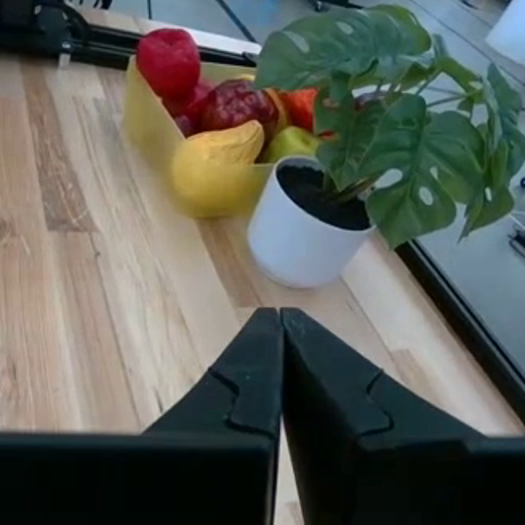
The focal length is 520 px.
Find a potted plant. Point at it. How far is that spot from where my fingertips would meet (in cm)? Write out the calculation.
Where the fingertips would meet: pixel (279, 327), depth ≈ 10.9 cm
Potted plant: pixel (418, 156), depth ≈ 32.8 cm
Forward = object depth - fingertip depth = 32.8 - 10.9 = 21.9 cm
Right of the fingertips ≈ 10.9 cm
Down from the fingertips ≈ -7.1 cm
Straight-line distance = √(forward² + right² + down²) = √(21.9² + 10.9² + (-7.1)²) = 25.5 cm
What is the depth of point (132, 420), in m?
0.316
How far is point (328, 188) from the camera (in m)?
0.426
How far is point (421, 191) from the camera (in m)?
0.326
